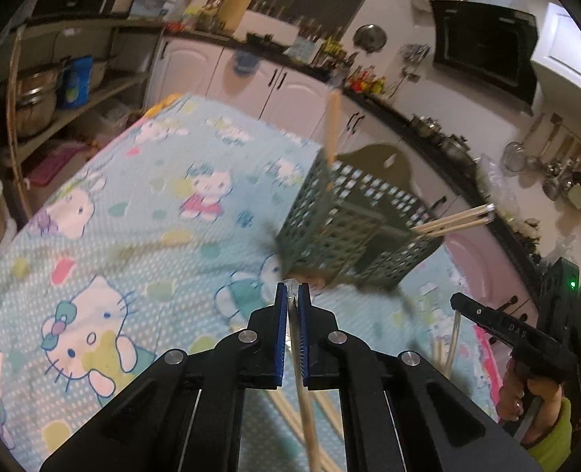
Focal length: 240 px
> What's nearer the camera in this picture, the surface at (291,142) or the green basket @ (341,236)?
green basket @ (341,236)
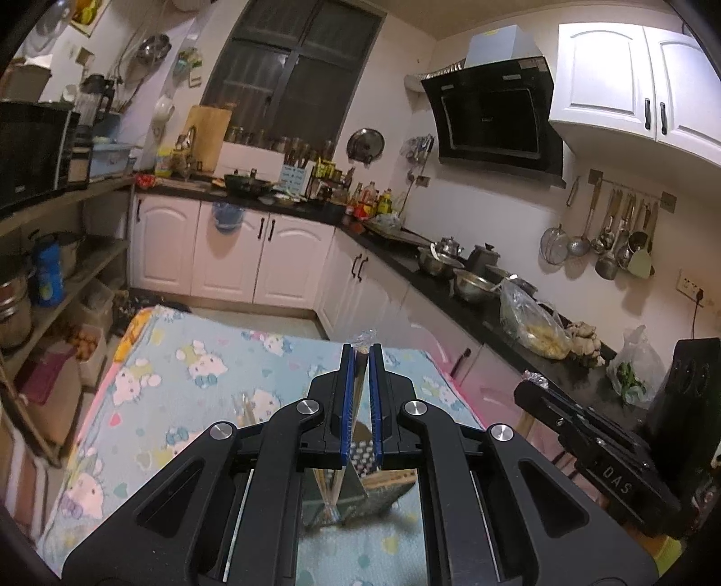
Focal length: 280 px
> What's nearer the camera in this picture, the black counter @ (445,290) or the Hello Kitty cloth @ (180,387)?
Hello Kitty cloth
